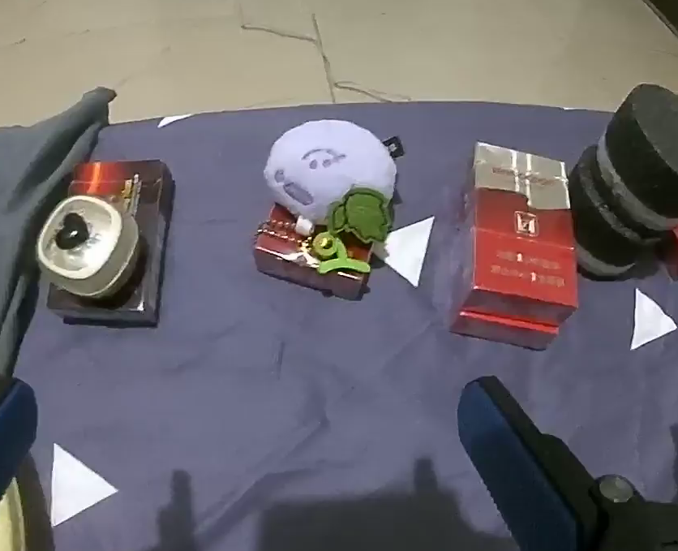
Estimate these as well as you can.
Query: How far is the spot at column 297, row 93 from where the picture was taken, in inches? Leave out the unit.
Result: 41.8
Query: Does the spot at column 387, row 485 fall at a range of less than 20 inches from the camera?
Result: Yep.
Query: Tell me the distance between the camera and the spot at column 83, row 187. (in inches) Leave out the unit.
Result: 9.7
